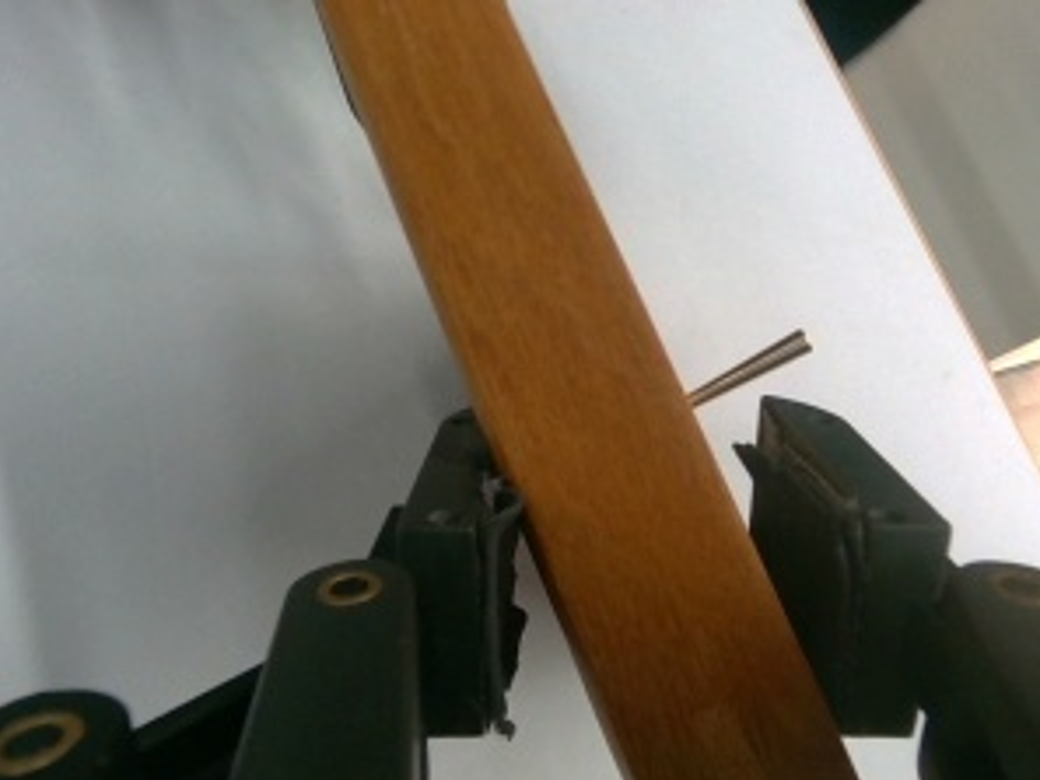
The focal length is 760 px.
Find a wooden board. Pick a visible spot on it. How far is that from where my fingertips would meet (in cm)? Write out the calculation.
Where the fingertips would meet: at (633, 463), depth ≈ 11.2 cm
Wooden board: at (705, 697), depth ≈ 7.9 cm
Forward = object depth − fingertip depth = 7.9 − 11.2 = -3.3 cm
Right of the fingertips ≈ 0.5 cm
Down from the fingertips ≈ 2.2 cm
Total distance = √(forward² + right² + down²) = √((-3.3)² + 0.5² + 2.2²) = 4.0 cm
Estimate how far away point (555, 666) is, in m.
0.196
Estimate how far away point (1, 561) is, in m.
0.139
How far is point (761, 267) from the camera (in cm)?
33.5
